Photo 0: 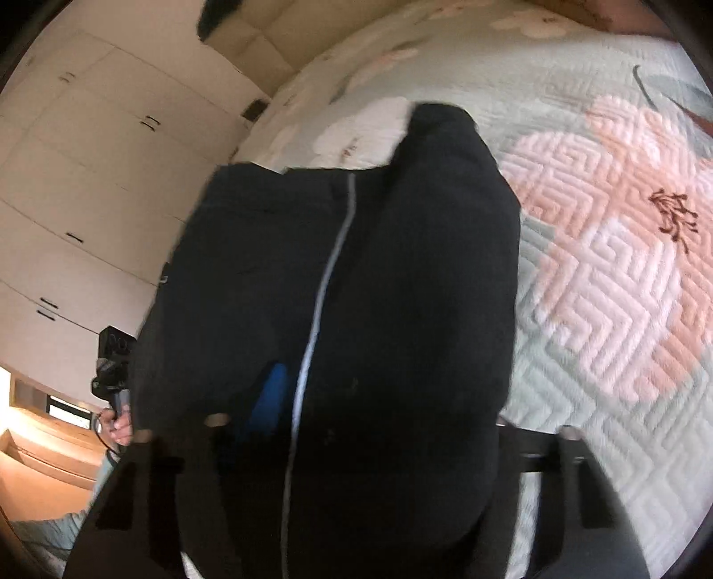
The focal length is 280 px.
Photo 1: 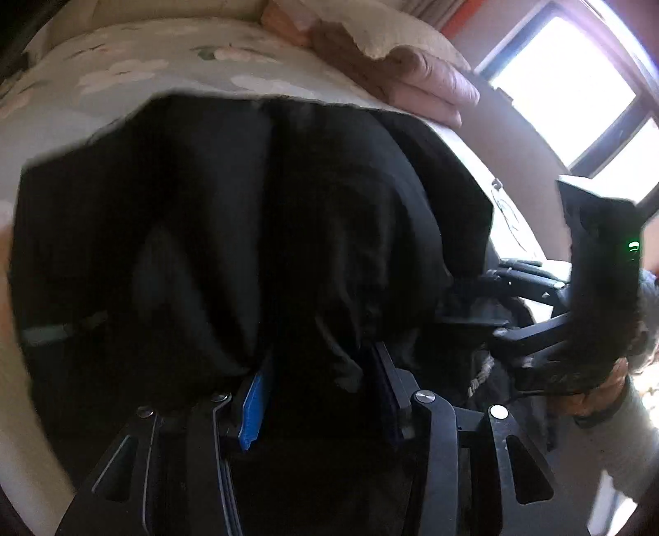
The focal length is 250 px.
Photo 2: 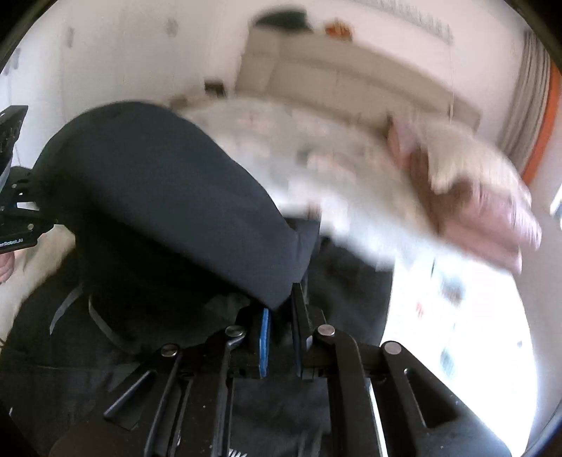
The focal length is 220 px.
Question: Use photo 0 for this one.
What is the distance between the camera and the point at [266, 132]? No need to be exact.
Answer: Somewhere near 29 inches.

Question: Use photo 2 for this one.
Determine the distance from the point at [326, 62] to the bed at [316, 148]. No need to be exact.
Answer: My estimate is 37 inches.

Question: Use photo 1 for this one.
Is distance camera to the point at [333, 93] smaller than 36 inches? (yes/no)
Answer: yes

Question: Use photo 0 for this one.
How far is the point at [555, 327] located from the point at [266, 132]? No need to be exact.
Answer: That's roughly 36 inches.

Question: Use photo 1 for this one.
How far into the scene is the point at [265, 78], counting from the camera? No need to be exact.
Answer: Maybe 14 inches.

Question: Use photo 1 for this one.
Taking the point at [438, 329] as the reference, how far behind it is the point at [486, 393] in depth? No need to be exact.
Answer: The point at [486, 393] is 2 inches farther back.

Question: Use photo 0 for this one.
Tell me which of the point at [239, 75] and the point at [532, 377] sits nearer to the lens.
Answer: The point at [532, 377] is in front.

